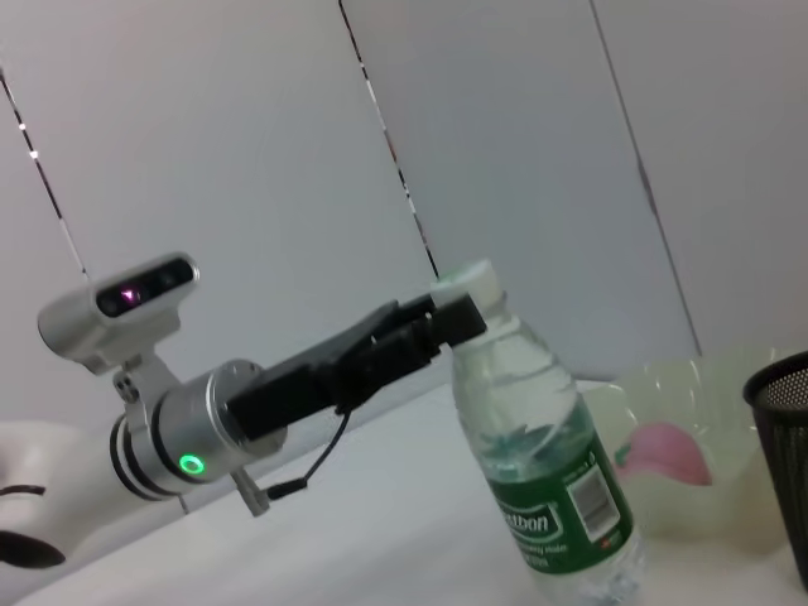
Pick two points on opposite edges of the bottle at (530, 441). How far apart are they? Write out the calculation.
Real size ≈ 6.0 cm
Endpoints: (480, 465), (589, 413)
Apparent size = √((589 - 480)² + (465 - 413)²) = 121 px
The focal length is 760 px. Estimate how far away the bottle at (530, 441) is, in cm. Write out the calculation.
Distance from the camera = focal length × real size / apparent size = 760 × 6.0 / 121 = 37.7 cm
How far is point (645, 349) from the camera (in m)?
0.73
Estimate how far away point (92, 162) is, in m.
0.85
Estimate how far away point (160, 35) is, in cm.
87.4
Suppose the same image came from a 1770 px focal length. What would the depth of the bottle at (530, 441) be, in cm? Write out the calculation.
Distance from the camera = focal length × real size / apparent size = 1770 × 6.0 / 121 = 87.8 cm
